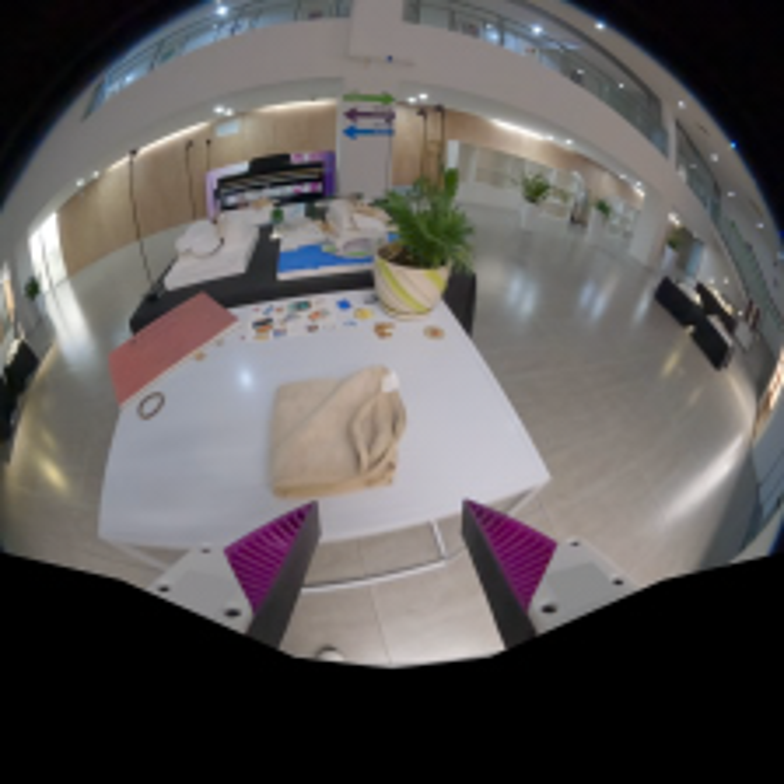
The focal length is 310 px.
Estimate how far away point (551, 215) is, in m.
5.35
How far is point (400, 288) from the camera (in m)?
0.64
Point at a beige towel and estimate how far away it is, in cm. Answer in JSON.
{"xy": [330, 435], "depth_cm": 45.9}
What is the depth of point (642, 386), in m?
1.91
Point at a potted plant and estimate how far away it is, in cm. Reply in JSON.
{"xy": [411, 274], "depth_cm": 60.6}
